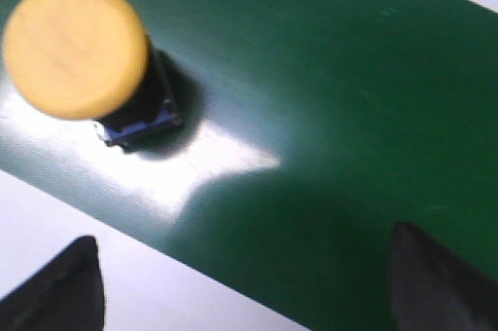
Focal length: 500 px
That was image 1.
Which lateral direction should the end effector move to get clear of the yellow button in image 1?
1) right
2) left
1) right
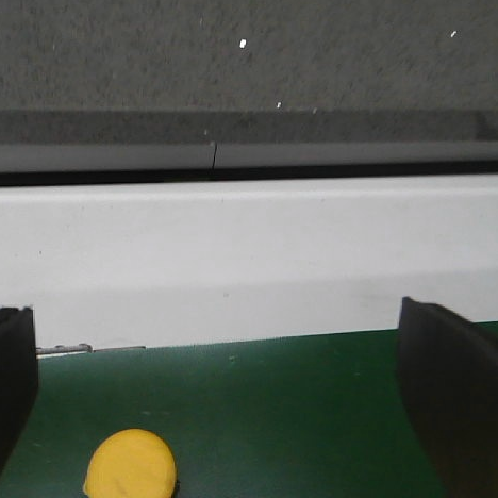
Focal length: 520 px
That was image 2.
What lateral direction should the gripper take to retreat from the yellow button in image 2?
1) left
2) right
2) right
